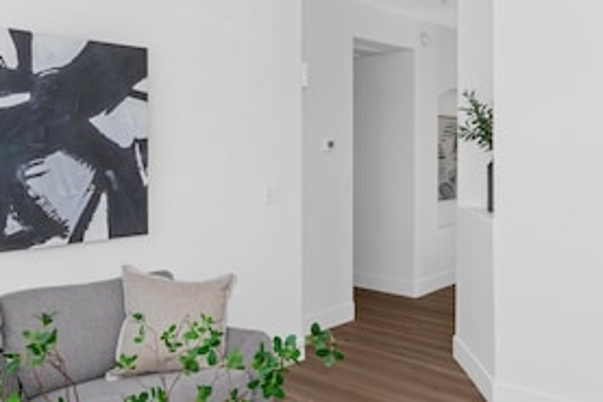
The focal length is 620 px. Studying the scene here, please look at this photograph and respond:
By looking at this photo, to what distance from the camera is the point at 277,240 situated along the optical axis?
13.5 feet

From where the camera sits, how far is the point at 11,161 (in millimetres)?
2895

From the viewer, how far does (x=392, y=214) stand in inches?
241

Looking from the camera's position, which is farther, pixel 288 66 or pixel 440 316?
pixel 440 316

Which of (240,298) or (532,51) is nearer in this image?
(532,51)

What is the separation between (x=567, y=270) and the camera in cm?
308

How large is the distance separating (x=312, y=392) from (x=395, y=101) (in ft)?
10.8

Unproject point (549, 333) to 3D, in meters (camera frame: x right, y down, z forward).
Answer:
(1.30, 0.69, 3.16)

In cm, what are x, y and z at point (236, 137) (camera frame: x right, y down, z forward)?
(-38, -39, 384)

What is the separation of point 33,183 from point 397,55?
3.93 metres

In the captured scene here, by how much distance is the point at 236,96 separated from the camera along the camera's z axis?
3.82 meters

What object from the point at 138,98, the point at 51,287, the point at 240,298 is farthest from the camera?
the point at 240,298

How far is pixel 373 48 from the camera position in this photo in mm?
5708

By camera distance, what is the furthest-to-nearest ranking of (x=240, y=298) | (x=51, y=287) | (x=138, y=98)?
(x=240, y=298), (x=138, y=98), (x=51, y=287)

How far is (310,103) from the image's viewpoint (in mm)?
4805

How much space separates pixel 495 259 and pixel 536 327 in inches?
16.3

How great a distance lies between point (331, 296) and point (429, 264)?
1530 mm

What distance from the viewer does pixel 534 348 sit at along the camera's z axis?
3217mm

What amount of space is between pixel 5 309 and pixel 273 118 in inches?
78.3

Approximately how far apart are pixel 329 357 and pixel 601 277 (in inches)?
83.4

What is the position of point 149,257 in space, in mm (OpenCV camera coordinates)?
(-805, 301, 3441)

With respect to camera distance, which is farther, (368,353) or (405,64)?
(405,64)

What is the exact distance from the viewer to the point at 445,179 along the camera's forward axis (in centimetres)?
644
